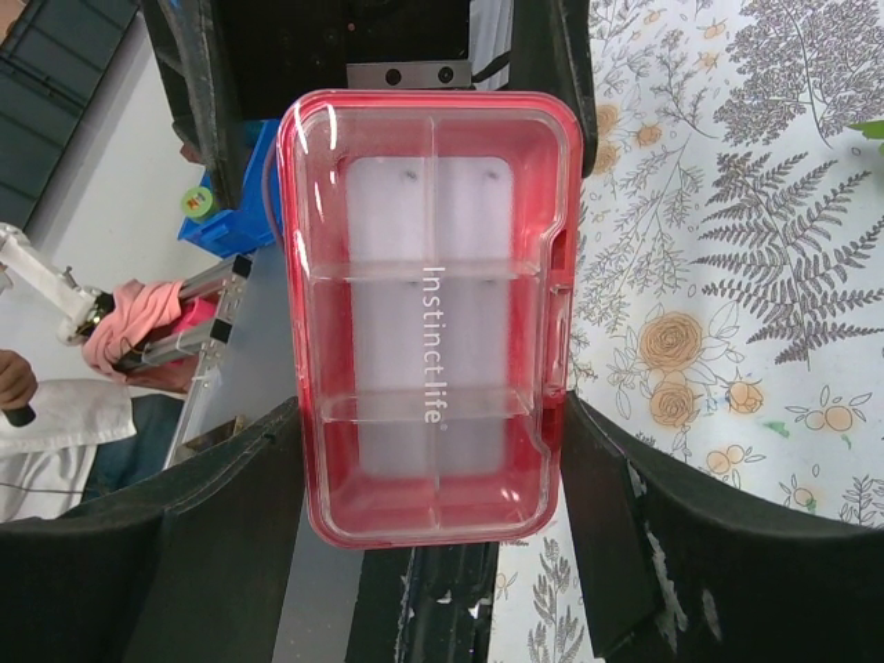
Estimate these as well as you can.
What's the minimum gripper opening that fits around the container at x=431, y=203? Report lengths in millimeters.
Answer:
Something like 65 millimeters.
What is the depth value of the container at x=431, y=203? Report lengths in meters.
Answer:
The camera is 0.125 meters from the container at x=431, y=203.
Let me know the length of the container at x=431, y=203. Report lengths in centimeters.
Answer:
Roughly 10.8 centimeters.
